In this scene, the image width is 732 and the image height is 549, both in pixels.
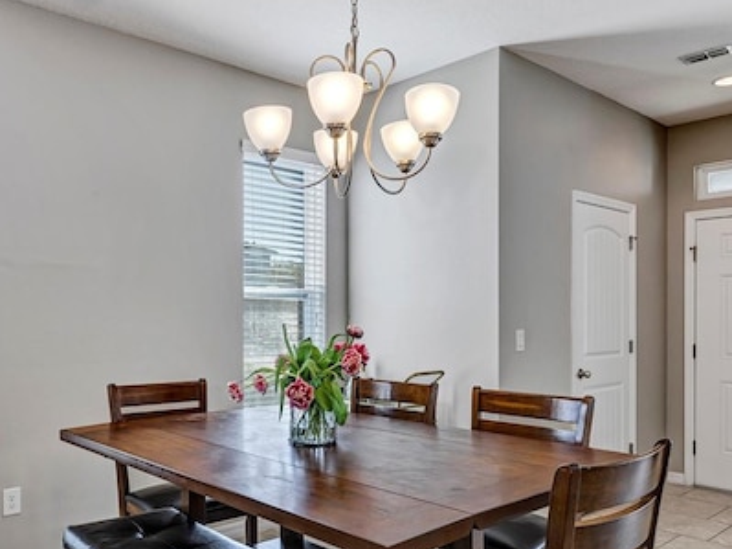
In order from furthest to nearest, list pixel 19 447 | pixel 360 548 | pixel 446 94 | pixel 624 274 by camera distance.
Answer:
pixel 624 274
pixel 19 447
pixel 446 94
pixel 360 548

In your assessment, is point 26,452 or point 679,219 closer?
point 26,452

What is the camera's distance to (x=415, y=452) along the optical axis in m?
2.00

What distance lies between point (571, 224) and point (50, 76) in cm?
309

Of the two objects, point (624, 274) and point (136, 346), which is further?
point (624, 274)

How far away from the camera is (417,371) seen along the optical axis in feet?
13.0

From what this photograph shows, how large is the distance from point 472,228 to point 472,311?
46 centimetres

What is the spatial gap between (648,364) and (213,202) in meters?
3.43

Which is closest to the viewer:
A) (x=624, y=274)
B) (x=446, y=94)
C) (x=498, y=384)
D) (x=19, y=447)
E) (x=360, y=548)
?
(x=360, y=548)

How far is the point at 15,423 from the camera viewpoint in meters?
2.76

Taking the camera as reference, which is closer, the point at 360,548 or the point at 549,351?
the point at 360,548

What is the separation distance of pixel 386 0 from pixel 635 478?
2.40m

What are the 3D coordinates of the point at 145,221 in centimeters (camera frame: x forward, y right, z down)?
(330, -114, -28)

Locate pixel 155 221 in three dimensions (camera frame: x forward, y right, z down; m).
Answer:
(3.34, -1.11, -0.28)

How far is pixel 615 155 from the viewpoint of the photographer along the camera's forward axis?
4.80 metres

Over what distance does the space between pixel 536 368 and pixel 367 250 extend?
125 cm

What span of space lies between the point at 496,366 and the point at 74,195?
234 cm

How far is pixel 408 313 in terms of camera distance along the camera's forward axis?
404cm

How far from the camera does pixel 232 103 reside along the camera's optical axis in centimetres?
374

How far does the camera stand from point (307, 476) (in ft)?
5.48

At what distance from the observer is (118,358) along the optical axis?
3150mm

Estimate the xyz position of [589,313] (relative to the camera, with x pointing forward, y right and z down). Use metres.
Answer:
(4.43, 1.41, 0.26)

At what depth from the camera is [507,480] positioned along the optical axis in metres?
1.69
